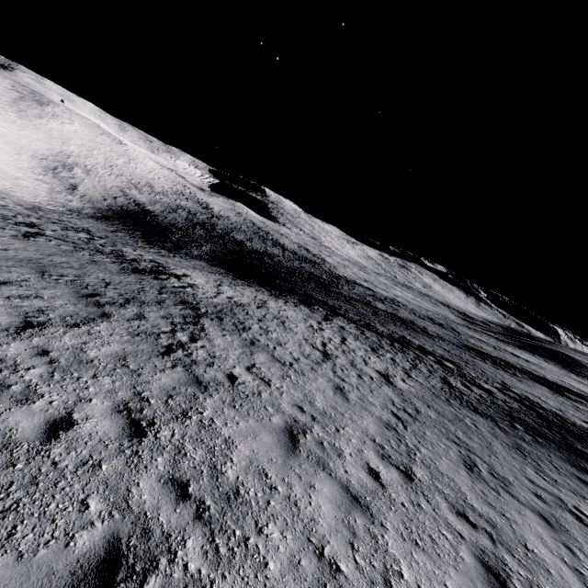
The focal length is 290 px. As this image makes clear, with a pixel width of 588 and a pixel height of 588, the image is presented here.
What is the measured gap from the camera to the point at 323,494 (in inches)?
200

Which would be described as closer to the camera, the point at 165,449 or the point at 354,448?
the point at 165,449

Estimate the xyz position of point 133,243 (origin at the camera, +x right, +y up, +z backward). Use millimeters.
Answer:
(-22767, 7241, -41750)

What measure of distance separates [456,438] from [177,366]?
947 centimetres

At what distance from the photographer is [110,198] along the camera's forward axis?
68.6 meters

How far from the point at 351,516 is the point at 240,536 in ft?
6.74

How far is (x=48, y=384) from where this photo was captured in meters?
5.03

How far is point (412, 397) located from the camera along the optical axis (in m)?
12.8

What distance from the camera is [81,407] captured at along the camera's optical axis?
15.8ft

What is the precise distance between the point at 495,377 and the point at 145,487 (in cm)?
2781

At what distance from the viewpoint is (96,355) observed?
6492 millimetres

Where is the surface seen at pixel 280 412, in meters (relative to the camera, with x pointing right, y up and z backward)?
(-0.33, -2.90, -7.23)

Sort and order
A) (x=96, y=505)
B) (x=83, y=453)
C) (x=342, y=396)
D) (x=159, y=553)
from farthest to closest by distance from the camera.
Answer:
(x=342, y=396) > (x=83, y=453) > (x=96, y=505) > (x=159, y=553)

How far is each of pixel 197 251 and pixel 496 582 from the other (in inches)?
2163

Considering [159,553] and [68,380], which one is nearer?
[159,553]

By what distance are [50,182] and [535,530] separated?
82368mm

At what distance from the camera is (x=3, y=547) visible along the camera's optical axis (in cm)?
274

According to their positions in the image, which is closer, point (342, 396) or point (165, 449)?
point (165, 449)

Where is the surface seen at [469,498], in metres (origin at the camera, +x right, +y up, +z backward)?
(4.10, -4.77, -6.86)

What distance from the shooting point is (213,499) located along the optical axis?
13.5ft

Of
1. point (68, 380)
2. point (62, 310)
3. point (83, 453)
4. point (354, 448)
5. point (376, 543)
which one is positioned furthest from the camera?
point (62, 310)

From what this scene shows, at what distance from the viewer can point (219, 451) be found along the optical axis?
507 cm

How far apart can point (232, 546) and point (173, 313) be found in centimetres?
916
